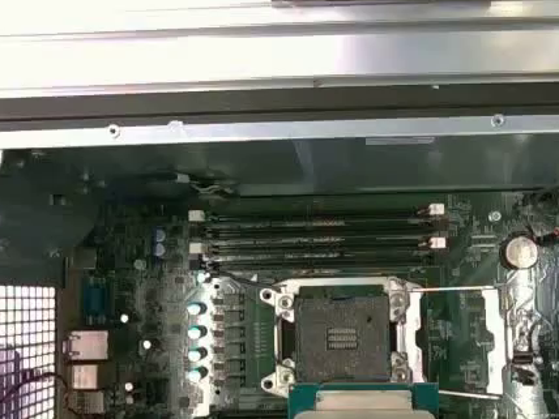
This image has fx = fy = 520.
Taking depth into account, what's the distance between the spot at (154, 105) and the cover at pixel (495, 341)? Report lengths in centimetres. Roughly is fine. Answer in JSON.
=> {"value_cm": 24}
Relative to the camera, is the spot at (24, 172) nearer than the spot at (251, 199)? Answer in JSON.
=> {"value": true}
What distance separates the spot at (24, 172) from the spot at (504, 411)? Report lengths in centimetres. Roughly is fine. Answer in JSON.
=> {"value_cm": 29}
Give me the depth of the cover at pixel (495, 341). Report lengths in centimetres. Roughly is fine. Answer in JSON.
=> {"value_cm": 30}
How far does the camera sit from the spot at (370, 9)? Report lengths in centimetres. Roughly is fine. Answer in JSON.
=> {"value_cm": 38}
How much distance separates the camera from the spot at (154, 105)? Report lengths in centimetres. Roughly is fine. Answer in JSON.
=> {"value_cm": 20}
